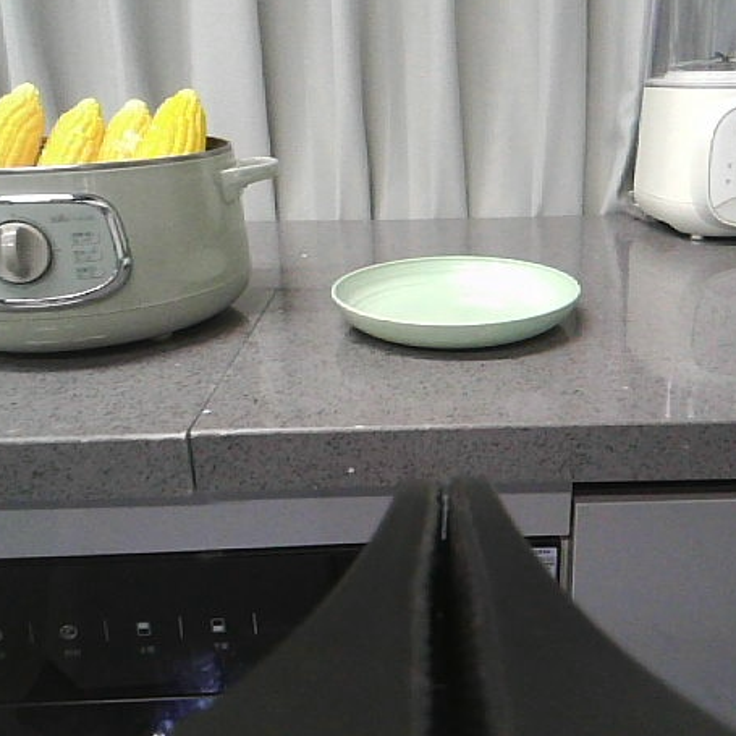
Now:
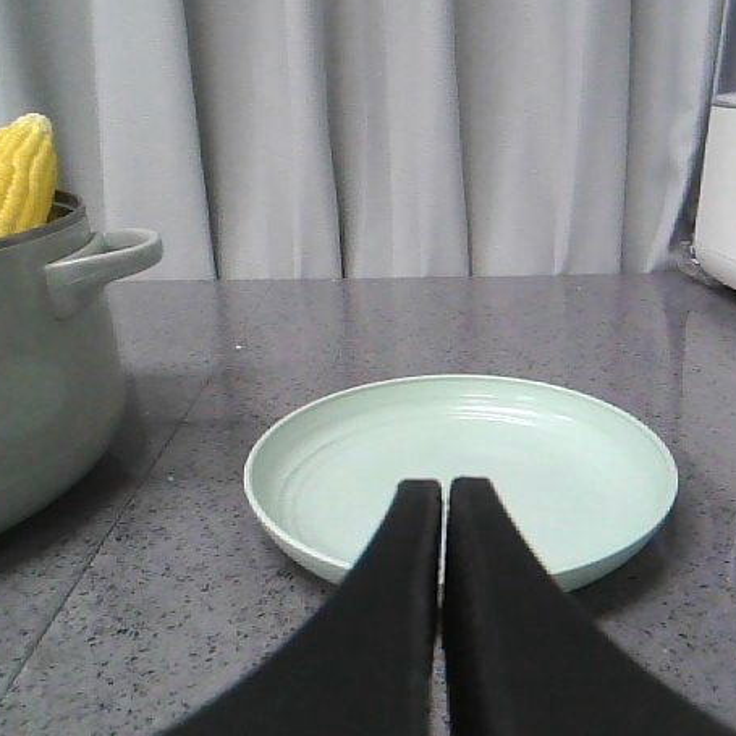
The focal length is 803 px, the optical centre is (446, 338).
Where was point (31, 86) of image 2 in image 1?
[146, 78]
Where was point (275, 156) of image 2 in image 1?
[322, 128]
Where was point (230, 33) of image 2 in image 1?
[290, 36]
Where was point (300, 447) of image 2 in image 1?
[359, 290]
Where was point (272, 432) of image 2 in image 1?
[344, 279]
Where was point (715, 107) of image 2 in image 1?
[645, 88]
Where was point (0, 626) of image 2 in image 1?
[209, 358]
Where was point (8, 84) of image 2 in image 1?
[130, 77]
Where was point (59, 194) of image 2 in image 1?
[209, 139]
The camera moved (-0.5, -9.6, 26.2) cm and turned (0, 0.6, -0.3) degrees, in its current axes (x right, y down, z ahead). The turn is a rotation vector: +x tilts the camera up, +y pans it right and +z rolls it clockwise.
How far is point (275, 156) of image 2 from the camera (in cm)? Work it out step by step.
Same point in image 1: (322, 128)
Lens distortion: small
Corrected for the turn = (322, 128) rotated by (0, -0.6, 0.3) degrees = (314, 127)
Disparity in x = 314 − 275 = 39 px
Pixels from centre = 314 − 446 = -132 px
Depth = (focal length × move right − pixels from centre × move ahead) / disparity = (803 × (-0.5) − (-132) × 26.2) / 39 = (-401.5 − (-3458.4)) / 39 = 3056.9 / 39 = 78.4 cm
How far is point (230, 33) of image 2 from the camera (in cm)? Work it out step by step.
Same point in image 1: (290, 36)
Lens distortion: small
Corrected for the turn = (290, 36) rotated by (0, -0.6, 0.3) degrees = (283, 35)
Disparity in x = 283 − 230 = 53 px
Pixels from centre = 283 − 446 = -163 px
Depth = (focal length × move right − pixels from centre × move ahead) / disparity = (803 × (-0.5) − (-163) × 26.2) / 53 = (-401.5 − (-4270.6)) / 53 = 3869.1 / 53 = 73.0 cm
